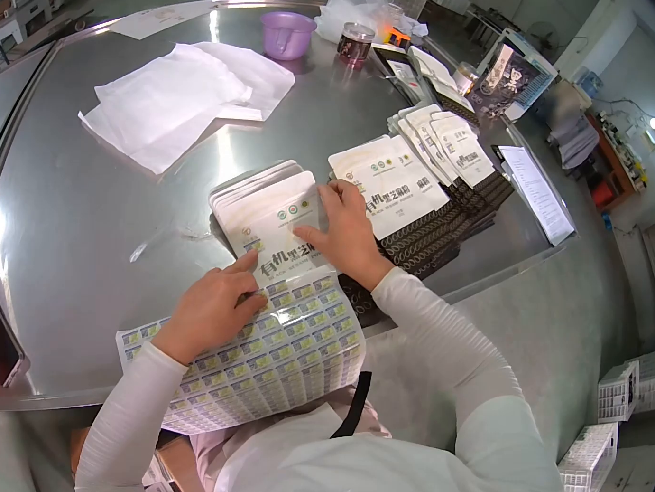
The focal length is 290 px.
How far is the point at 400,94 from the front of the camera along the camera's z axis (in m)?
0.678

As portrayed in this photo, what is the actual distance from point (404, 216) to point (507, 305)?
4.221 ft

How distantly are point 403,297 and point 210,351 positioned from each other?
22.7cm

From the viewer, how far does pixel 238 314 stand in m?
0.289

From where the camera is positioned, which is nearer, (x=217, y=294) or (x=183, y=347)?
(x=183, y=347)

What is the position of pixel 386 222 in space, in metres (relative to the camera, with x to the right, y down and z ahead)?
(0.092, -0.037, 0.452)

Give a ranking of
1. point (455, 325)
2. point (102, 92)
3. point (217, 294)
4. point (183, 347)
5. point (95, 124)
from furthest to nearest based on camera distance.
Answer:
point (102, 92) > point (95, 124) > point (455, 325) > point (217, 294) > point (183, 347)

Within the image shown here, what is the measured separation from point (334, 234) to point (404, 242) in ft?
0.454

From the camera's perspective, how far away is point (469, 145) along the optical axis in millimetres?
589

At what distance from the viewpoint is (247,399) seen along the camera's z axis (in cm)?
32.0

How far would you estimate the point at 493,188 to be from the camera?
0.545 meters

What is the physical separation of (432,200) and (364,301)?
0.247 meters

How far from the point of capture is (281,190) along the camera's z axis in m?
0.385

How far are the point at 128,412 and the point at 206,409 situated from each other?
123mm

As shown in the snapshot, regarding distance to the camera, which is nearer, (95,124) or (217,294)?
(217,294)

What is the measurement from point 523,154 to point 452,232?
0.582m

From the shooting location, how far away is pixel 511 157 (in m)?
0.698

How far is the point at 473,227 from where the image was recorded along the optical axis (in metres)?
0.515

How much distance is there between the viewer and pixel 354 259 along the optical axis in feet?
1.123

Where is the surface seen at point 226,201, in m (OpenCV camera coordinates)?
(-0.130, -0.060, 0.362)

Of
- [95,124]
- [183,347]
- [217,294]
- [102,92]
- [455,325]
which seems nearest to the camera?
[183,347]

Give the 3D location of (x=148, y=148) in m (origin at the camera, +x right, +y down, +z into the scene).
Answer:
(-0.296, -0.172, 0.410)
